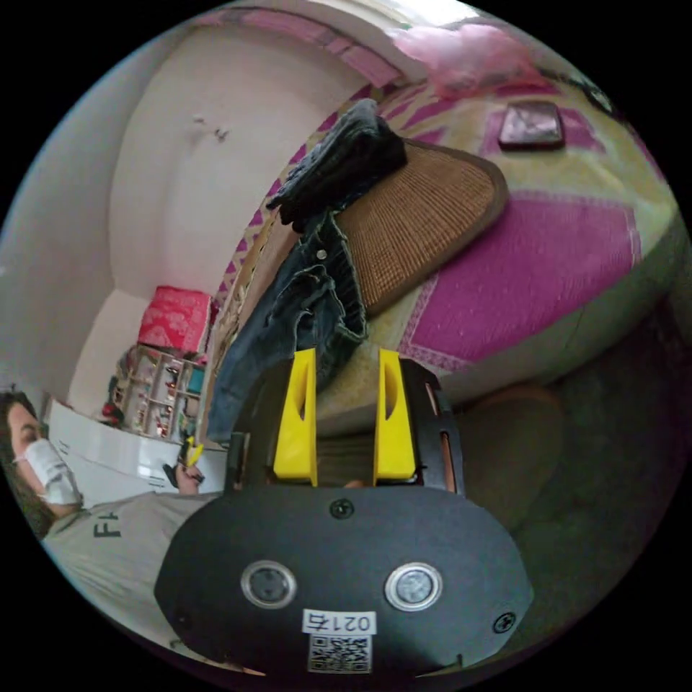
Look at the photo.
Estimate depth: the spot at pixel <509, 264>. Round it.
Around 0.14 m.

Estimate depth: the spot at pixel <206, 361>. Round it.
Around 2.84 m.

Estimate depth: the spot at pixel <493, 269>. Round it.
Around 0.16 m.

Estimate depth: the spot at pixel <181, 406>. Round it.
Around 2.57 m.

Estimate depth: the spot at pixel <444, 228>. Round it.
Around 0.20 m.

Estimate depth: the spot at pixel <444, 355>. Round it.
Around 0.18 m.

